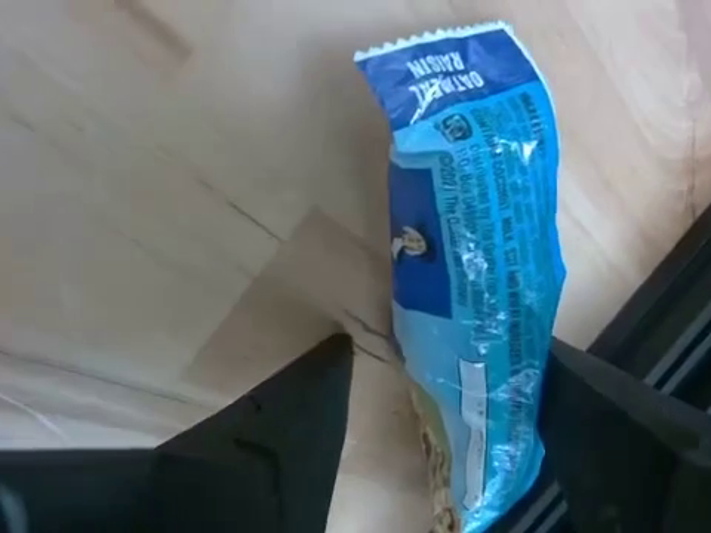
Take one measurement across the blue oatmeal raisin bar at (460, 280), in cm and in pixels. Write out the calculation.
Real size ≈ 3.1 cm
Edge pixels: (393, 290), (563, 266)
Apparent size = √((563 − 393)² + (290 − 266)²) = 172 px
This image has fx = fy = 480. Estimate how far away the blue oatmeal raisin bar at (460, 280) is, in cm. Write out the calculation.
Depth = focal length × real size / apparent size = 480 × 3.1 / 172 = 8.7 cm
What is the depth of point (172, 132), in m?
0.075
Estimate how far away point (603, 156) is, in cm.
12.1
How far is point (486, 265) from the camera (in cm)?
7.9
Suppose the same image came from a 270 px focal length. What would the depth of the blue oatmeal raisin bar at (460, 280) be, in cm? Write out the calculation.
Depth = focal length × real size / apparent size = 270 × 3.1 / 172 = 4.9 cm
